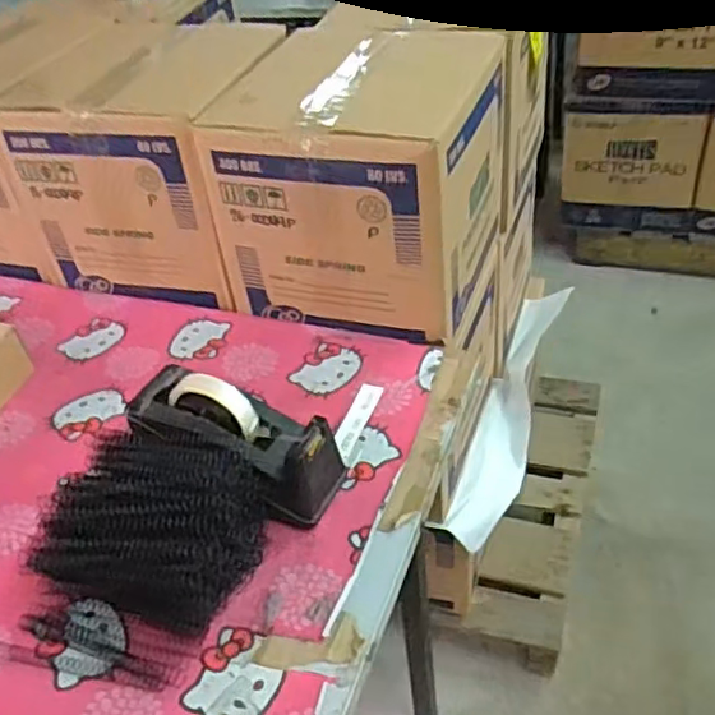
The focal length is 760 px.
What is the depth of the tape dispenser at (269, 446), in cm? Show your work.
Edges: (155, 375), (336, 494)
Physical span ≈ 20.7 cm
Span in the image = √((336 − 155)² + (494 − 375)²) = 217 px
Depth = focal length × physical span / span in the image = 760 × 20.7 / 217 = 72.5 cm
